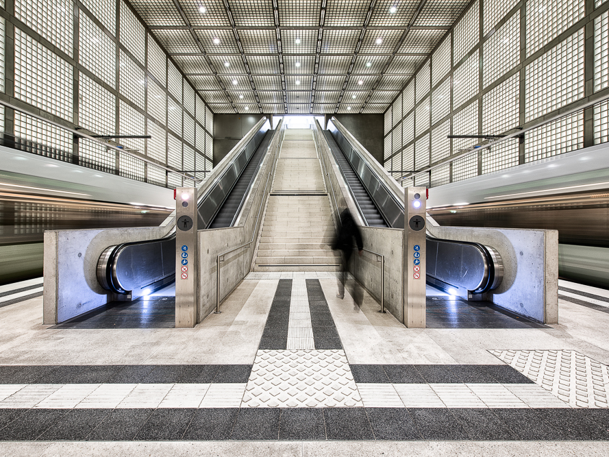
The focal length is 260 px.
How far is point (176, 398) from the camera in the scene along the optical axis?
2008mm

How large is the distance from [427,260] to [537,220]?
2.94m

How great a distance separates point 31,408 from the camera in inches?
74.2

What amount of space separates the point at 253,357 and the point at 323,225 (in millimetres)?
6449

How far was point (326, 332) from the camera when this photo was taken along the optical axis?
10.8 feet

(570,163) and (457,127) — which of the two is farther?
(457,127)

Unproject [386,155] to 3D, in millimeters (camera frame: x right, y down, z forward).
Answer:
(6322, -5629, 19962)

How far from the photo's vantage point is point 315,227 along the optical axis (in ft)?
28.7

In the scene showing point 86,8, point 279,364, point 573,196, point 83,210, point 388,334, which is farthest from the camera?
point 86,8

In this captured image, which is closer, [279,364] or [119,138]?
[279,364]

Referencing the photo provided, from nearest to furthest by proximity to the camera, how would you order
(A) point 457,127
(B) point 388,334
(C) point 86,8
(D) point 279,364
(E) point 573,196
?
(D) point 279,364 < (B) point 388,334 < (E) point 573,196 < (C) point 86,8 < (A) point 457,127

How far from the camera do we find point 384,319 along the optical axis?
150 inches

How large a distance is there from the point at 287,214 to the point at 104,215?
569 centimetres

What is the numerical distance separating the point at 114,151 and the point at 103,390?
32.7ft

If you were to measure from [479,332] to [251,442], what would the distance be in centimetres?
315

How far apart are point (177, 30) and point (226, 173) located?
26.8 ft

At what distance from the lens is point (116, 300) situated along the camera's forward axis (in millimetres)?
4652

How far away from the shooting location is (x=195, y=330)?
3.35 meters

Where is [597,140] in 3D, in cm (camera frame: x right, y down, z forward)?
(683, -205, 613)

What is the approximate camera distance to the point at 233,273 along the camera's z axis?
17.7 feet

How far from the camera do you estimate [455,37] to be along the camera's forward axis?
1166 centimetres

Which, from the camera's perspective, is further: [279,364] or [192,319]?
[192,319]

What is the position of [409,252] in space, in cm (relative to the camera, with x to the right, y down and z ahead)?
(145, 33, 359)
